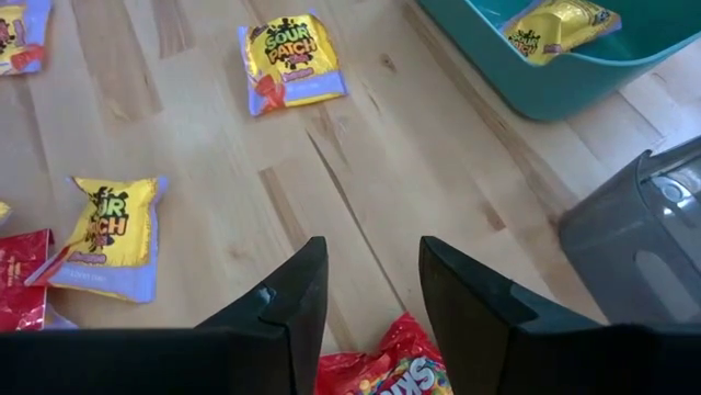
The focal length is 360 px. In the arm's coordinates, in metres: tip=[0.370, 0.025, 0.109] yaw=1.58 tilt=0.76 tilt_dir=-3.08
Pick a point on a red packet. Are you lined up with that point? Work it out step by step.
Red packet: at (382, 368)
Spot straight below the gripper: (375, 299)
Error right in the picture ≈ 0.002 m
Error up in the picture ≈ -0.036 m
Picture right, in the arm's axes = (cos(yaw), sin(yaw)) = (cos(1.58), sin(1.58)) = (-0.009, 1.000)
Picture up, in the arm's axes = (-sin(yaw), cos(yaw)) = (-1.000, -0.009)
Move = error right × picture right + error up × picture up = 0.002 × (-0.009, 1.000) + (-0.036) × (-1.000, -0.009) = (0.036, 0.002) m
New position = tip + move = (0.370, 0.025) + (0.036, 0.002) = (0.406, 0.027) m
Length of the move = √(0.036² + 0.002²) = 0.036 m
Lined up (within 0.02 m)? 0.036 ≥ 0.02, so no
